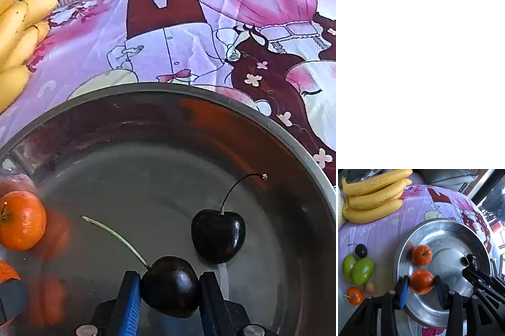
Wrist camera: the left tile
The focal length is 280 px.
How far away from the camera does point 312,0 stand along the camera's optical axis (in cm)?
25.0

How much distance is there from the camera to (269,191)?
0.15 meters

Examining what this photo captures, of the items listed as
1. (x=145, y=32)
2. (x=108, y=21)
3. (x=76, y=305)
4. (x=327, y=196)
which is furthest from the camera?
(x=108, y=21)

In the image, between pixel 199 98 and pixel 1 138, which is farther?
pixel 1 138

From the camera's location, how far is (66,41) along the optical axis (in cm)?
27.0

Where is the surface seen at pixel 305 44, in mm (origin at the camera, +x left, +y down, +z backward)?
(-122, -115, -210)

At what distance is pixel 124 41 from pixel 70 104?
114 mm

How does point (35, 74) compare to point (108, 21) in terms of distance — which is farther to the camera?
point (108, 21)

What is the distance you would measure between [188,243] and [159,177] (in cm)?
4.6

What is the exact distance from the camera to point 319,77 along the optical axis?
188mm

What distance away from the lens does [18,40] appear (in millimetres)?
229

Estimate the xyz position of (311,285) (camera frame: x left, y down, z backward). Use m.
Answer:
(-0.073, 0.057, -0.117)

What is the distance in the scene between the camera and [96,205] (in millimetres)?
170

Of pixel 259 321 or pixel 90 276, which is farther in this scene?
pixel 90 276

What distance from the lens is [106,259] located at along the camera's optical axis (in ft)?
0.50

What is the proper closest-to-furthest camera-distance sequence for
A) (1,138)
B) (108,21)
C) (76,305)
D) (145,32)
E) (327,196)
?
(327,196)
(76,305)
(1,138)
(145,32)
(108,21)

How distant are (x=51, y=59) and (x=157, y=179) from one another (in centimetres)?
19.0

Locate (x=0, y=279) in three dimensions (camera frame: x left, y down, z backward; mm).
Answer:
(92, 58, -122)

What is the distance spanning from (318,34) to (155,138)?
7.58 inches

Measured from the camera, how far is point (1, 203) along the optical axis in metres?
0.15

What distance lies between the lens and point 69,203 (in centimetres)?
17.4

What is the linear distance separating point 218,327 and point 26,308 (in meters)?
0.13

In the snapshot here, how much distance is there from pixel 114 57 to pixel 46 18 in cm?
17.9
